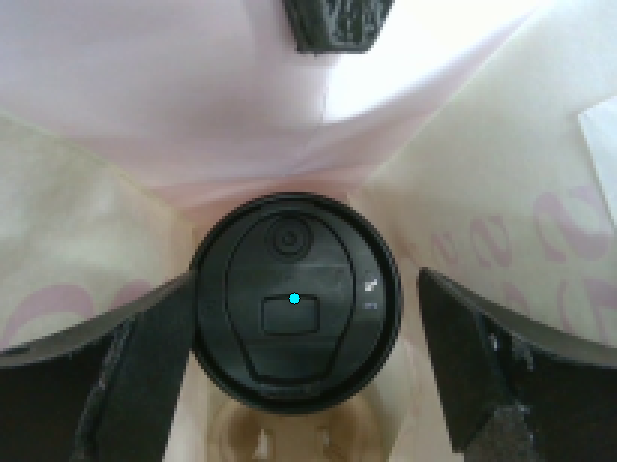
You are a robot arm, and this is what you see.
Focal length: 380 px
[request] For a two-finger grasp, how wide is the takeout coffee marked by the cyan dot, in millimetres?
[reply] approx. 75 millimeters
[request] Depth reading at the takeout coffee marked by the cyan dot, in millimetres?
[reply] approx. 139 millimeters
